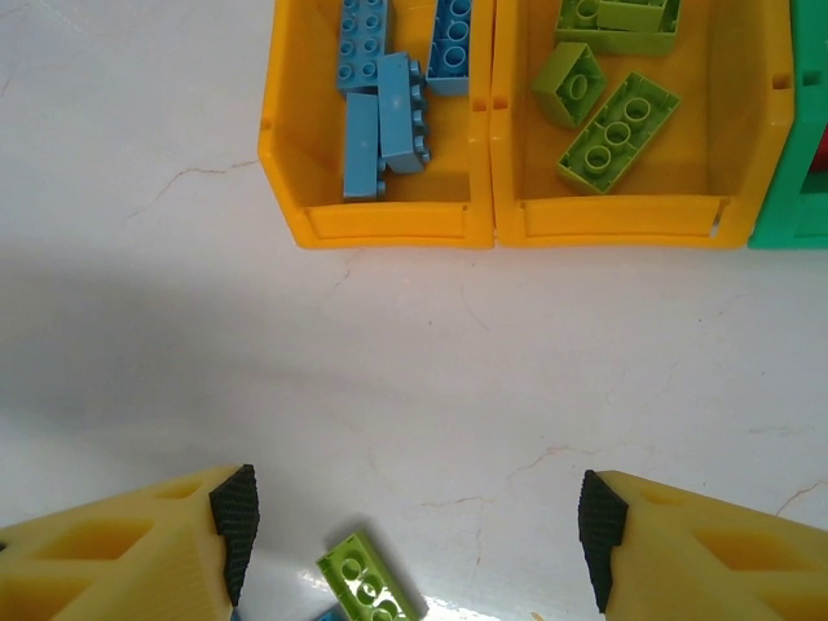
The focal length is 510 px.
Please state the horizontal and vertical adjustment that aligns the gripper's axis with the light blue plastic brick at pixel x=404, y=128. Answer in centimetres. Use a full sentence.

In gripper coordinates, pointing the fingers straight at the light blue plastic brick at pixel x=404, y=128 calls for a shift of 0.8 centimetres left and 3.4 centimetres up.

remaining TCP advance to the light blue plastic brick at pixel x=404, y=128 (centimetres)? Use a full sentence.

To be level with the light blue plastic brick at pixel x=404, y=128, the gripper must still advance 23.9 centimetres.

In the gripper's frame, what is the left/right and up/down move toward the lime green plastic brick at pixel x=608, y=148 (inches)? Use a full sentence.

To center the lime green plastic brick at pixel x=608, y=148 on the tool axis, the gripper moves 4.0 inches right and 1.1 inches up.

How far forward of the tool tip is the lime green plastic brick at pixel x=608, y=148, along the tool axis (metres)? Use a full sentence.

Projected onto the approach axis, the distance from the fingertips to the lime green plastic brick at pixel x=608, y=148 comes to 0.215 metres.

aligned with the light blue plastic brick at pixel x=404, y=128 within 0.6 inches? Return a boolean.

false

